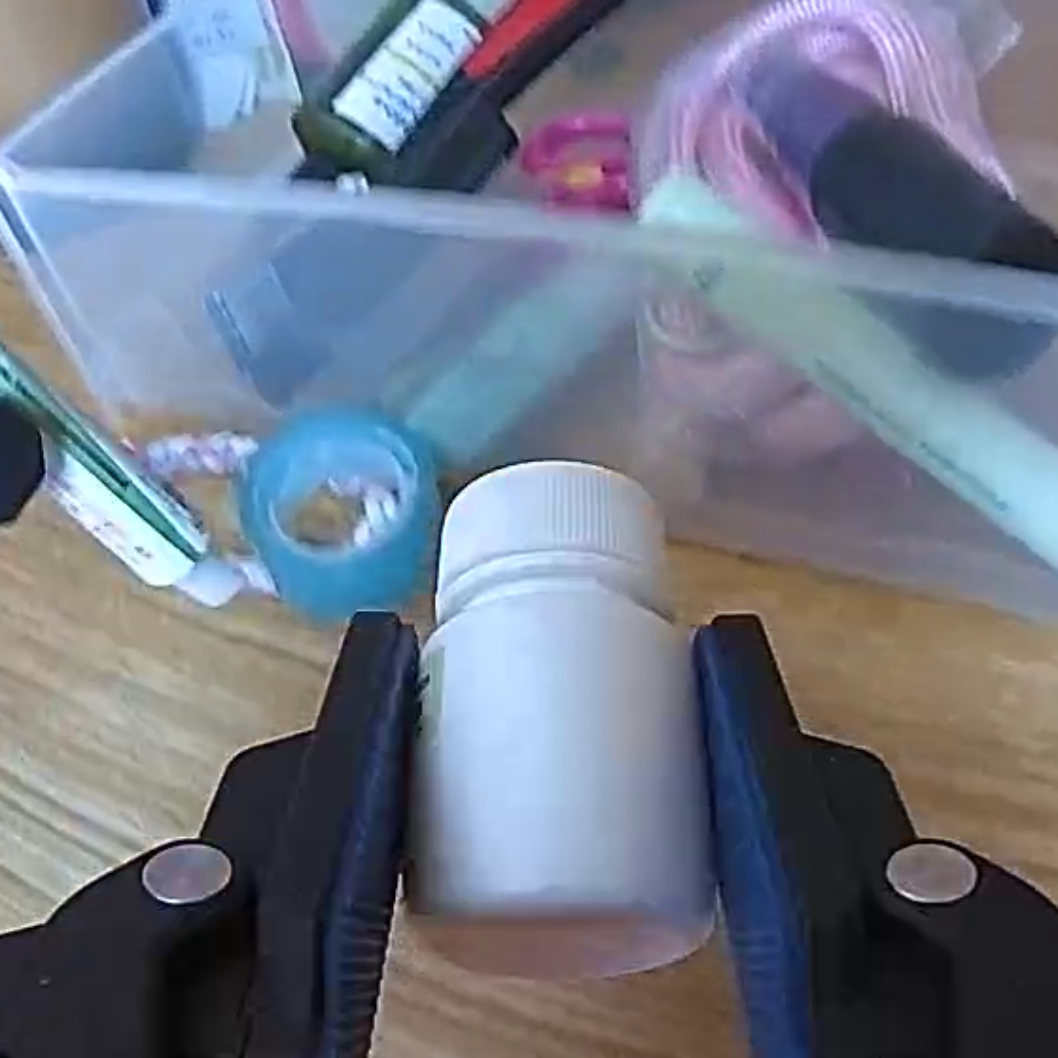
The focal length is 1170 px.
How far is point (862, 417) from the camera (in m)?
0.174
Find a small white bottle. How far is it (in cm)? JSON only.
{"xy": [561, 807], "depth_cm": 9.5}
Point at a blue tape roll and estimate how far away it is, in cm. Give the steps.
Location: (330, 447)
Edge pixels: (337, 409), (337, 619)
Size in pixels = 619 - 409 = 210 px
Physical size ≈ 4.2 cm
Depth = focal length × physical size / size in pixels = 1170 × 4.2 / 210 = 23.4 cm
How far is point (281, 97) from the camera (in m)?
0.324
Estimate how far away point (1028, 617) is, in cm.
18.8
